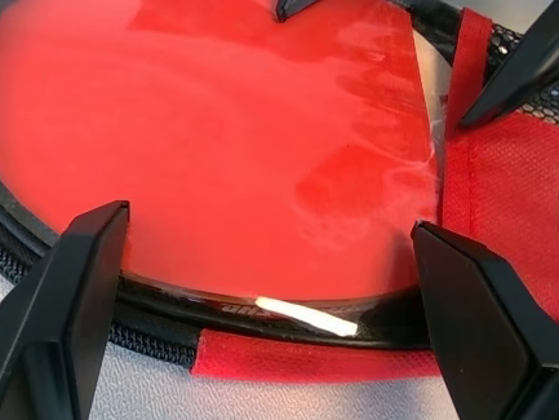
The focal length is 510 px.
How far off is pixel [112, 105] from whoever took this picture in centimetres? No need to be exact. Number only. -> 14
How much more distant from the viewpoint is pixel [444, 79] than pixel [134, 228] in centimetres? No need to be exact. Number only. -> 7
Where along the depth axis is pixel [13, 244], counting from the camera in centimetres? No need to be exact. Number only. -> 12
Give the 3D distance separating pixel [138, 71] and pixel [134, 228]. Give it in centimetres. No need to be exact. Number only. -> 5
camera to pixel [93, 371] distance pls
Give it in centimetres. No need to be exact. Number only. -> 9
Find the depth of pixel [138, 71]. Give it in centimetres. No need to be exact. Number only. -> 15
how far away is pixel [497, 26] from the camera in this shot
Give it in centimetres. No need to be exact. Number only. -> 20
